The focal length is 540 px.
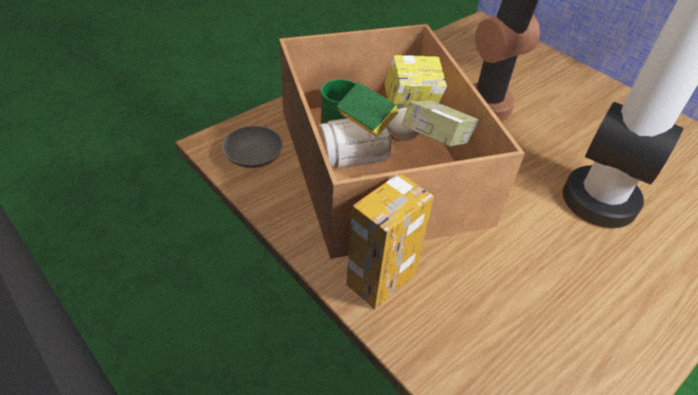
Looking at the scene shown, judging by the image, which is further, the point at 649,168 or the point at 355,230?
the point at 649,168

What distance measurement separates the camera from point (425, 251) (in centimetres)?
88.8

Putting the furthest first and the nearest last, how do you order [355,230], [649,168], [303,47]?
[303,47] → [649,168] → [355,230]

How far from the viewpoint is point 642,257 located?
90.2cm

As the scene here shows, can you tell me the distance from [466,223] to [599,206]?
0.796 feet

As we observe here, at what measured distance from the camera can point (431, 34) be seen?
104.7cm

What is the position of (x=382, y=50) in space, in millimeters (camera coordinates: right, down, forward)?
(67, -297, 1082)

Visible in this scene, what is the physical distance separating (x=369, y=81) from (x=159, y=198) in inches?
46.67

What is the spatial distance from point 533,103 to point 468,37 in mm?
296

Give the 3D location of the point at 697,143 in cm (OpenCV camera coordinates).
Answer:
(73.3, -11.3, 112.5)

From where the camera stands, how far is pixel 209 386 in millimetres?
1519

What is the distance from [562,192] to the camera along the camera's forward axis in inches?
39.15

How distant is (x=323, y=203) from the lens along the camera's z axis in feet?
2.79

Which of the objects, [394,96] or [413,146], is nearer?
[394,96]

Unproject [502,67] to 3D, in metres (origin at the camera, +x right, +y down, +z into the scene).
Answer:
(0.305, -0.259, 1.062)

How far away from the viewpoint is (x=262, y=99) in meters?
2.47

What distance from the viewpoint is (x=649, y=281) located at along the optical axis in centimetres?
86.8

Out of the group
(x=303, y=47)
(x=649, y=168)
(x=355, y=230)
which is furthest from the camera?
(x=303, y=47)

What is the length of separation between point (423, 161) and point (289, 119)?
0.28 m

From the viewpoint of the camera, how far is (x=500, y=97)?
1119mm

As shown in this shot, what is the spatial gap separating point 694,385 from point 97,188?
2.11 meters

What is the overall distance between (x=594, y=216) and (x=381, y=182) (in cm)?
41.9
